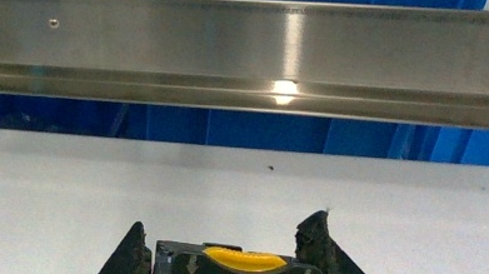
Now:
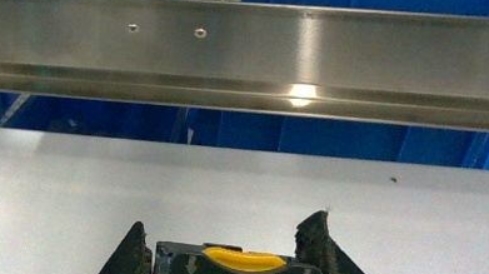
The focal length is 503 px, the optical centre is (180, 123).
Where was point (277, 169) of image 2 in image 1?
[161, 158]
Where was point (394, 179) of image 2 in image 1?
[271, 167]
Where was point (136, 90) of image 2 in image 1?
[9, 81]
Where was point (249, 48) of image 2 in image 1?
[107, 37]
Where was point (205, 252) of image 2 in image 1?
on the gripper
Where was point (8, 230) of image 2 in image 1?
out of view
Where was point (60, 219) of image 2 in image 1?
out of view
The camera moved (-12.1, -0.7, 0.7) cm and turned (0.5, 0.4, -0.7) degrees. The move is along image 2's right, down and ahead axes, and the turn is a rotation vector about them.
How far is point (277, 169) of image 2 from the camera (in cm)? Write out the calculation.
In image 1: (161, 158)
Lens distortion: small
With the camera's turn undone = (161, 158) rotated by (-0.5, -0.4, 0.7) degrees = (157, 162)
Shift in x = 157 - 277 = -120 px
Pixels from centre = 157 - 180 = -23 px
Depth = (focal length * move right - pixels from centre * move ahead) / shift = (503 * (-12.1) - (-23) * 0.7) / (-120) = (-6086.3 - (-16.1)) / (-120) = -6070.2 / (-120) = 50.6 cm
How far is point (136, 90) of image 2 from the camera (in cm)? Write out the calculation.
In image 1: (9, 81)
Lens distortion: small
With the camera's turn undone = (9, 81) rotated by (-0.5, -0.4, 0.7) degrees = (6, 83)
Shift in x = 6 - 136 = -130 px
Pixels from centre = 6 - 180 = -174 px
Depth = (focal length * move right - pixels from centre * move ahead) / shift = (503 * (-12.1) - (-174) * 0.7) / (-130) = (-6086.3 - (-121.8)) / (-130) = -5964.5 / (-130) = 45.9 cm
